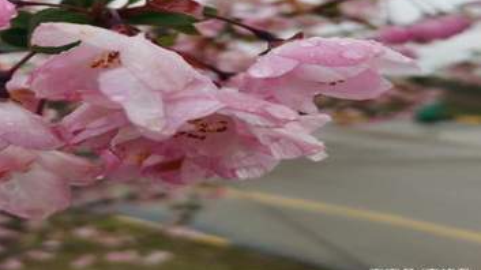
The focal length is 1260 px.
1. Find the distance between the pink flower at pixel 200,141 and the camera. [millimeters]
The estimated depth of the pink flower at pixel 200,141 from the camera is 250 mm.
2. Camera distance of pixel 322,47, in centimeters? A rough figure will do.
The z-distance from the camera to pixel 322,47 is 25 cm.
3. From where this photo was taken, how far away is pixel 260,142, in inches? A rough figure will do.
The estimated depth of pixel 260,142 from the camera is 10 in.
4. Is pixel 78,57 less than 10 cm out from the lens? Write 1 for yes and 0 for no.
0
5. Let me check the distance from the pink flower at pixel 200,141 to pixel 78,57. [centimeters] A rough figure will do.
Measured point to point, the pink flower at pixel 200,141 and pixel 78,57 are 3 cm apart.
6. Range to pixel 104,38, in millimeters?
Pixel 104,38 appears at a camera distance of 239 mm.
